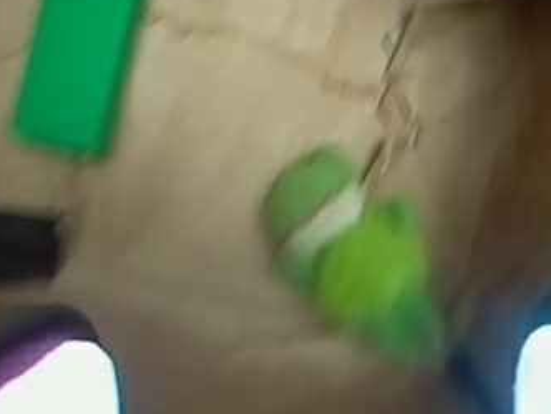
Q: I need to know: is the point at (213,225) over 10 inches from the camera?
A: No.
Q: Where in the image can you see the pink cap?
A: I can't answer that: there isn't a pink cap in the photo.
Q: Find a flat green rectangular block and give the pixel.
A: (80,52)
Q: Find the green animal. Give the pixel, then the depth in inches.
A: (351,255), 7 inches
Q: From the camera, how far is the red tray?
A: I can't tell, because I don't see any red tray.
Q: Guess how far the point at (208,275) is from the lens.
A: 8 inches.
